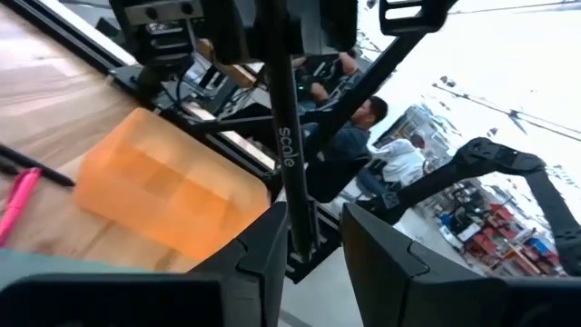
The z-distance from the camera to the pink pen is 31.2 cm.
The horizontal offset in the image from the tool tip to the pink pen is 29.8 cm left.
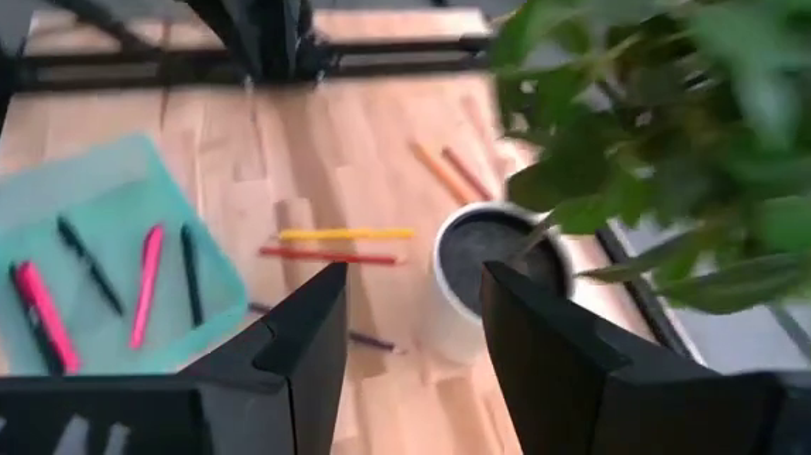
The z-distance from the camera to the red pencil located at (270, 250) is 52.7 cm.
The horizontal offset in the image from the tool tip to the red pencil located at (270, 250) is 13.4 cm left.
